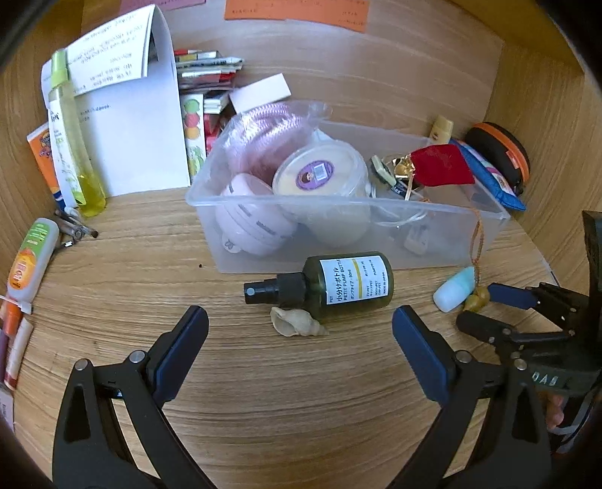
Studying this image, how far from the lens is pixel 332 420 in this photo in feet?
0.344

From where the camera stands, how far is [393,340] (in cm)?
14.5

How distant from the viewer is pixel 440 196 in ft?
0.803

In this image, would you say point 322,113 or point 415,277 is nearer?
point 322,113

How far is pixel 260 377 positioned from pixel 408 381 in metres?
0.097

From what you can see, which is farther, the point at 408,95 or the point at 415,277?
the point at 408,95

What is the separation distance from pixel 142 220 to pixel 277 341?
18.6 cm

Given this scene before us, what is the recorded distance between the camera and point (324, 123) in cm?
23.1

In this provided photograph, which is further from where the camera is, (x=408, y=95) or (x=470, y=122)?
(x=470, y=122)

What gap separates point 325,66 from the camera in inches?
10.63

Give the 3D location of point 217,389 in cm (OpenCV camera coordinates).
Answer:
(-5.0, 8.7, 11.1)

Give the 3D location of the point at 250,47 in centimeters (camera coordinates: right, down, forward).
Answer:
(-7.2, -27.6, 23.4)

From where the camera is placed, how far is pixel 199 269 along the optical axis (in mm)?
171

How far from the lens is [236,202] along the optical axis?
118 millimetres

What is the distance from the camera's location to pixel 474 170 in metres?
0.285

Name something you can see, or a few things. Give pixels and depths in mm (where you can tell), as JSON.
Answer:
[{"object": "worktop", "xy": [263, 395], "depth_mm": 113}, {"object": "dark green pump bottle", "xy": [331, 288], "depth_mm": 129}, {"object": "clear bin", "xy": [485, 226]}, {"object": "small shell", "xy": [295, 322], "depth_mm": 137}]

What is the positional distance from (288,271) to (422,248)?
109 millimetres

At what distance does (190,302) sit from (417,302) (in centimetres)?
17.6
